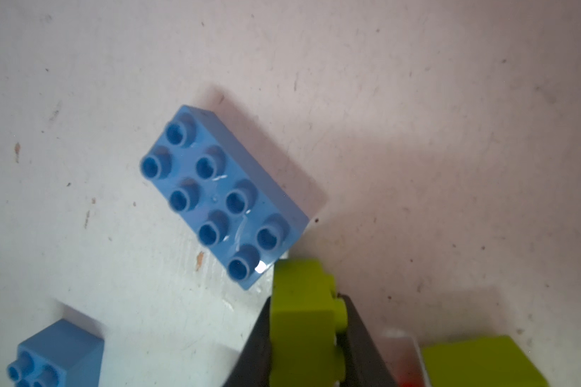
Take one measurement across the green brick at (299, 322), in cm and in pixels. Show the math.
True size ~ 2.4 cm
Opposite edges: (269, 322), (347, 323)
Size in the image = sqrt((347 - 269)**2 + (323 - 322)**2) = 78 px
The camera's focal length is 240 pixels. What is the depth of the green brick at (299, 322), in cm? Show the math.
Distance = focal length * true size / size in the image = 240 * 2.4 / 78 = 7.4 cm
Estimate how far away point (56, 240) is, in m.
0.132
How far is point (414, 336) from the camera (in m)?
0.099
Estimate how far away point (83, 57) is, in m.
0.116
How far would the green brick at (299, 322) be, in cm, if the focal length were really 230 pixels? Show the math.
Distance = focal length * true size / size in the image = 230 * 2.4 / 78 = 7.1 cm
